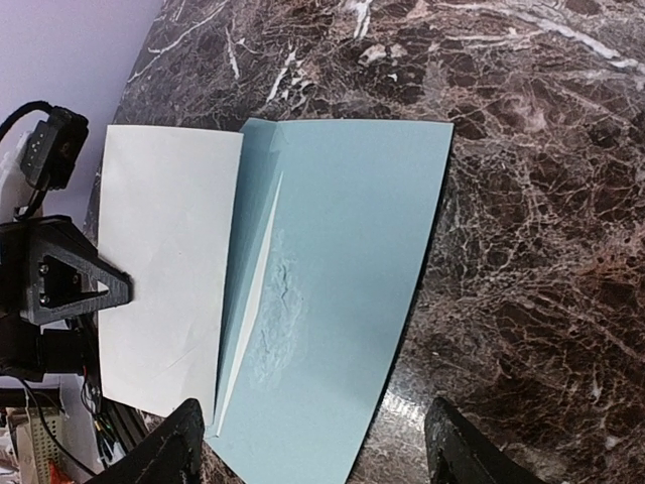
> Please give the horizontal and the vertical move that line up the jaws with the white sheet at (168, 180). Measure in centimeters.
left: 8.4 centimeters; up: 3.9 centimeters
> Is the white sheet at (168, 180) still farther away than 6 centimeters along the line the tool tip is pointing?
yes
